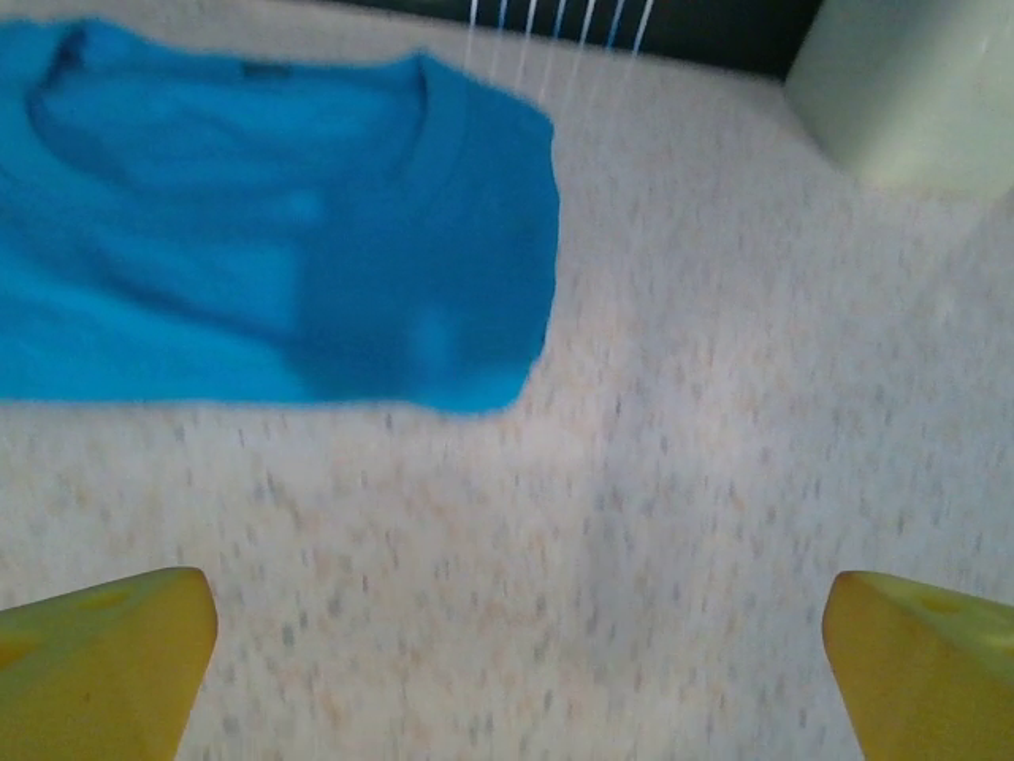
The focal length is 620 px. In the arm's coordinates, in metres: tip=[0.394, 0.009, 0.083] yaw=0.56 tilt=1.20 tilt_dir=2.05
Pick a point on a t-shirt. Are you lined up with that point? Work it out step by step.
T-shirt: pixel (271, 238)
Where the gripper would land if lowered straight down: (461, 715)
Error right in the image ≈ -0.077 m
Error up in the image ≈ 0.140 m
Image right, in the arm's axes = (cos(yaw), sin(yaw)) = (cos(0.56), sin(0.56)) = (0.847, 0.531)
Image up, in the arm's axes = (-sin(yaw), cos(yaw)) = (-0.531, 0.847)
Move = error right * image right + error up * image up = -0.077 * (0.847, 0.531) + 0.140 * (-0.531, 0.847) = (-0.140, 0.078) m
Target = tip + move = (0.394, 0.009) + (-0.140, 0.078) = (0.254, 0.087) m
Length of the move = sqrt((-0.140)^2 + 0.078^2) = 0.160 m
Lined up (within 0.02 m)? 0.160 >= 0.02, so no
